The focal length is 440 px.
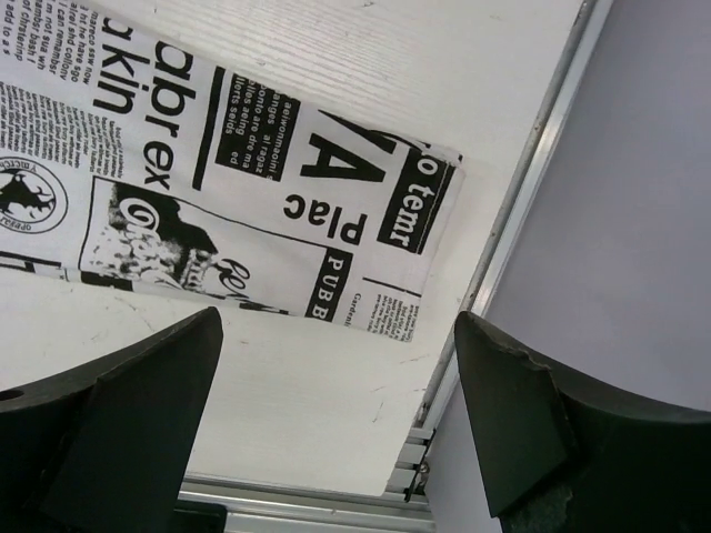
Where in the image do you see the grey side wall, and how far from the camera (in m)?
[633, 222], 0.247 m

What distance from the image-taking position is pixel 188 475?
0.354 meters

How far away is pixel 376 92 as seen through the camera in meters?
0.263

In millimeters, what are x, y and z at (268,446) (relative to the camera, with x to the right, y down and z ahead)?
(-71, 141, 351)

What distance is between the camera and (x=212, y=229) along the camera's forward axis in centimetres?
28.2

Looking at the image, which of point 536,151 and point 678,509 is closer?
point 678,509

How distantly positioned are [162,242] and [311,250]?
9.7cm

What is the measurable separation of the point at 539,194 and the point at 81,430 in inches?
12.22

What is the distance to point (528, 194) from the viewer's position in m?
0.302

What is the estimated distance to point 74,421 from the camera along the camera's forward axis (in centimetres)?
7.3

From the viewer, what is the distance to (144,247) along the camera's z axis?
0.923ft

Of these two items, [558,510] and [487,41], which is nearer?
[558,510]

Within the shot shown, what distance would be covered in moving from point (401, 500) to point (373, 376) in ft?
0.480

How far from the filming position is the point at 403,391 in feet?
1.138

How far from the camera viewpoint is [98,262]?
27.9 centimetres

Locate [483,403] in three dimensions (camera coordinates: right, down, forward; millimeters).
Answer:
(35, 35, 118)

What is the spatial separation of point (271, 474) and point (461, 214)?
0.261 meters

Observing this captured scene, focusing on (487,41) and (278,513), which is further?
(278,513)
